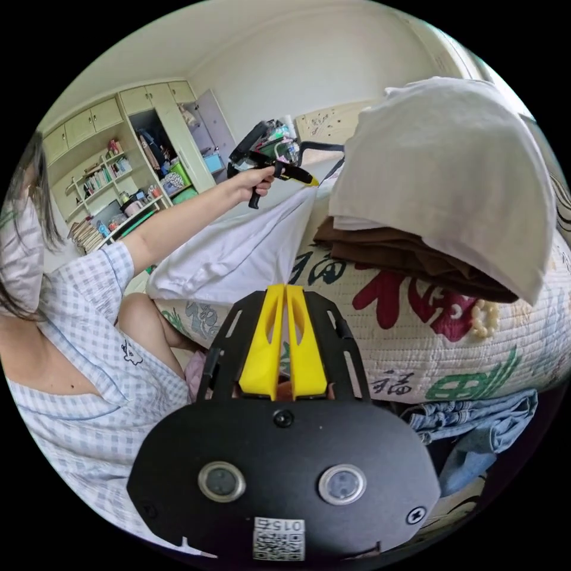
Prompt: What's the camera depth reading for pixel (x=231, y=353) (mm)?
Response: 71 millimetres.

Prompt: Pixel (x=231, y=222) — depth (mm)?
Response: 548 millimetres.

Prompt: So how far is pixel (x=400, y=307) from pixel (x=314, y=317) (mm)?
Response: 155 millimetres.

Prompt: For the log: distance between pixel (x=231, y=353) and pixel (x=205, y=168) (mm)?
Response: 3101 millimetres.

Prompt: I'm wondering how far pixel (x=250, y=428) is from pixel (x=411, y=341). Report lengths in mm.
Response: 204 millimetres.

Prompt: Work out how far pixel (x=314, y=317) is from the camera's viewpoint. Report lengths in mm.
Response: 91 millimetres.

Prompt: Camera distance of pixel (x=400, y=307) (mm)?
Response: 179 millimetres.

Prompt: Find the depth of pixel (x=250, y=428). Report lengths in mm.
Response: 41 millimetres.

